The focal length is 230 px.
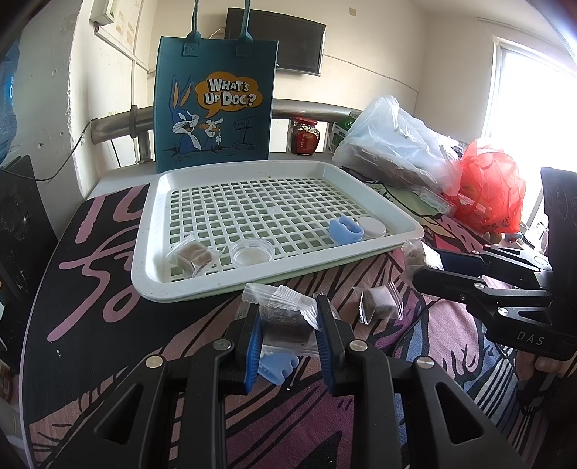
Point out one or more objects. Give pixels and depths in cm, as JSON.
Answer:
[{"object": "wrapped snack", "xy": [283, 319], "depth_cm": 9.6}]

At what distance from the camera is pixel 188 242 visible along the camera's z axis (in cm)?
19.0

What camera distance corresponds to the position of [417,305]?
0.193 metres

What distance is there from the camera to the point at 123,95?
558 millimetres

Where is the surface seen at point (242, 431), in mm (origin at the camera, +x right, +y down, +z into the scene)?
(-28, 116, 95)

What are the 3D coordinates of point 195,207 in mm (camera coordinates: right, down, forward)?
(-120, -36, 275)

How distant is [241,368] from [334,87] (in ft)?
6.620

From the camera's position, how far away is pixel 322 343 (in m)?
0.086

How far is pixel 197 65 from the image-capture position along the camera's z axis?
0.334 metres

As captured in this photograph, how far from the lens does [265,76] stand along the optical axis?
0.395m

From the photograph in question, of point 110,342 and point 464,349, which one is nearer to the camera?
point 110,342

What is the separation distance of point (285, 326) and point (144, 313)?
0.131m

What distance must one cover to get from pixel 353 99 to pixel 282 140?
33.37 inches

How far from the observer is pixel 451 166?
0.362 m

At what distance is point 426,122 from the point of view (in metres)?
1.900

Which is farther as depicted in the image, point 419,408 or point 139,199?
point 139,199

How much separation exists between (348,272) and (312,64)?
1.717m

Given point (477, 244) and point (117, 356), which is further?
point (477, 244)
